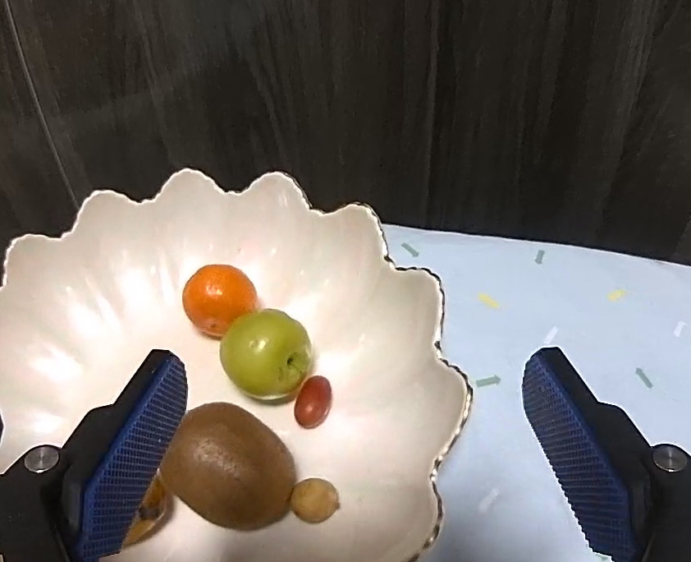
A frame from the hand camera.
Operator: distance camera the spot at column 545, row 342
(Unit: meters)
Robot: Around 0.300m.
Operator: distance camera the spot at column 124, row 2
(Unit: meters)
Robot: Around 0.351m.
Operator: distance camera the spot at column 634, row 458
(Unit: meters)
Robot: Around 0.073m.
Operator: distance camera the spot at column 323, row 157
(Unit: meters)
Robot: Around 0.579m.
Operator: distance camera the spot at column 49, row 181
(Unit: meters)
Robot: Around 0.421m.
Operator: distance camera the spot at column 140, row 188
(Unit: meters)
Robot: Around 0.481m.
